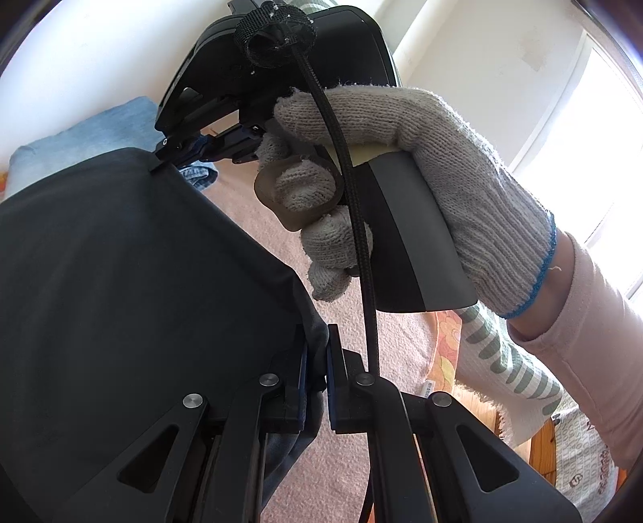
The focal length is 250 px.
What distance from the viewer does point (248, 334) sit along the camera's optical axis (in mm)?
133

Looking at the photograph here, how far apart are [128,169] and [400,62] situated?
0.924 meters

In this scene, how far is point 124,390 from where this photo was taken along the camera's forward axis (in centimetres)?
9.6

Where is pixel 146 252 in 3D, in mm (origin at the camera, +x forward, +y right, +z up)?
(133, -111, 10)

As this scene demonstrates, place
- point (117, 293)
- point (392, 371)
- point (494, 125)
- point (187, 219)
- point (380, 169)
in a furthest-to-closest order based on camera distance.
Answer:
1. point (494, 125)
2. point (392, 371)
3. point (187, 219)
4. point (117, 293)
5. point (380, 169)

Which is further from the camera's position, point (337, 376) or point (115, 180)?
point (115, 180)

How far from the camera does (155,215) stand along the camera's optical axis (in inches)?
5.84

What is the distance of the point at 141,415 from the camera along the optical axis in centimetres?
9.3

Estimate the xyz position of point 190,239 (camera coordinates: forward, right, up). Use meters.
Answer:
(0.151, -0.085, 0.019)

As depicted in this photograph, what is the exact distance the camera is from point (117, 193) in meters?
0.139

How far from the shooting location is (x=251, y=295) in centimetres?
14.7

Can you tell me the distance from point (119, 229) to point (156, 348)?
0.088 m

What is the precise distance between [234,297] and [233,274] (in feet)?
0.051

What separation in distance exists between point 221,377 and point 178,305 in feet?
0.156

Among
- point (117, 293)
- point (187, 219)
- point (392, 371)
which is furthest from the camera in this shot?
point (392, 371)

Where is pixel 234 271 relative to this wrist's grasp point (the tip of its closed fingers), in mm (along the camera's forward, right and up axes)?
(21, -52, 32)

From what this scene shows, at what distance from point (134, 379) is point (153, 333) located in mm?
31

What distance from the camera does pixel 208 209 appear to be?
165mm

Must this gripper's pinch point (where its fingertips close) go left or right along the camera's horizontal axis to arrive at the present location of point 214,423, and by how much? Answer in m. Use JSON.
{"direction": "left", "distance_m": 0.031}

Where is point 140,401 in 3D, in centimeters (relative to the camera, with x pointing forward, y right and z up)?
(9.7, -9.9, -7.5)

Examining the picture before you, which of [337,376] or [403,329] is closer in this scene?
[337,376]

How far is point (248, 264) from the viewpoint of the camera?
15.4cm

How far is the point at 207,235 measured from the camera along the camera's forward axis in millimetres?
157

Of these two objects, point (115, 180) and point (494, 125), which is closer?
point (115, 180)

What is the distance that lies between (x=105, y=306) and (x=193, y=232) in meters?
0.079

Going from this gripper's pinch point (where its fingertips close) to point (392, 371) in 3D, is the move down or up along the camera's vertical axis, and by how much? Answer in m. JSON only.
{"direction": "down", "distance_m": 0.062}

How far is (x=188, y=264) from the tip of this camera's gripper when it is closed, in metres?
0.090
